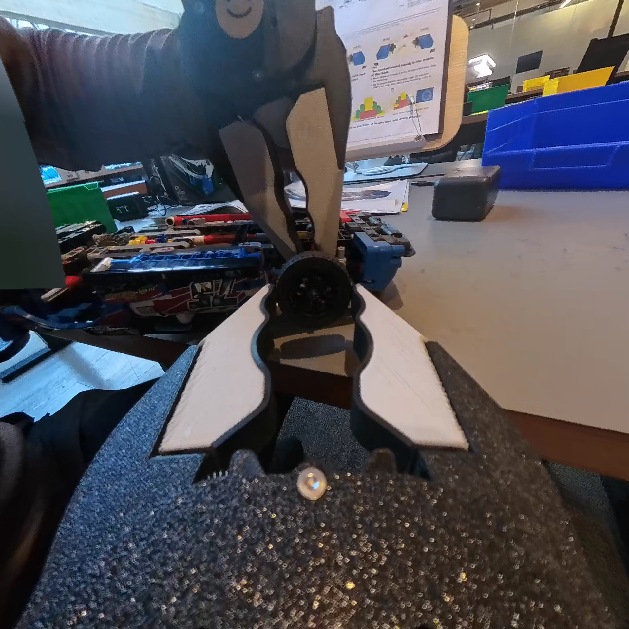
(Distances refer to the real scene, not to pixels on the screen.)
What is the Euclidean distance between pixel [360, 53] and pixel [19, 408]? Close to 1.836 metres.
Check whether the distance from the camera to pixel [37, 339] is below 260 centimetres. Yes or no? Yes.
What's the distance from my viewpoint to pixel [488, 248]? I'd estimate 0.250 metres.
